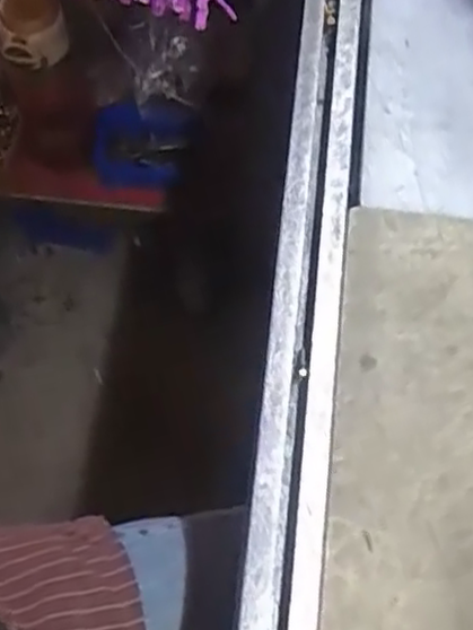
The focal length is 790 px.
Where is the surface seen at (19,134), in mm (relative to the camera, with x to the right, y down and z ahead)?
(-271, -225, 988)

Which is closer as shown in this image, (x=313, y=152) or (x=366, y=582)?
(x=366, y=582)

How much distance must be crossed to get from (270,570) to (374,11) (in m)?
0.398

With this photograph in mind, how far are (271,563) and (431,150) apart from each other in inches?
11.13

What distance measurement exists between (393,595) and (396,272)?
0.607 ft

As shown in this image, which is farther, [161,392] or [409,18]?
[161,392]

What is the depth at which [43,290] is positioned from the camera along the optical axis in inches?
51.62

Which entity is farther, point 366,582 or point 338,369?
point 338,369

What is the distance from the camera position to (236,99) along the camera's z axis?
3.346ft

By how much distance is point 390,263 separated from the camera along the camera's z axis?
0.479 meters

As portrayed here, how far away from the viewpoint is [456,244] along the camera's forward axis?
19.24 inches

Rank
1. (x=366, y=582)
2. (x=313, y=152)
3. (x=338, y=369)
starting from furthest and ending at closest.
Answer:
(x=313, y=152) → (x=338, y=369) → (x=366, y=582)

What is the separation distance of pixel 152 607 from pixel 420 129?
1.161 feet

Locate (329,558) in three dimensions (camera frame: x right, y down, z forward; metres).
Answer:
(0.048, 0.127, 0.412)

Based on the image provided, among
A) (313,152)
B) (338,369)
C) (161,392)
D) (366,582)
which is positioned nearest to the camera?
(366,582)

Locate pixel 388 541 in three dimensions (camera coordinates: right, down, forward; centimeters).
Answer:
(8.0, 11.9, 41.7)

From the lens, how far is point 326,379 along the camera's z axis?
44.8 cm

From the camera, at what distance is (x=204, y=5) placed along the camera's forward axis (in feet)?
1.868

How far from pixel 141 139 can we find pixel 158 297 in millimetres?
272

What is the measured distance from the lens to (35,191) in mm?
1075

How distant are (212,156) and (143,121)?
0.351 ft

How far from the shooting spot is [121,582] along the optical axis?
0.502 metres

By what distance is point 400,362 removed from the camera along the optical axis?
1.499ft
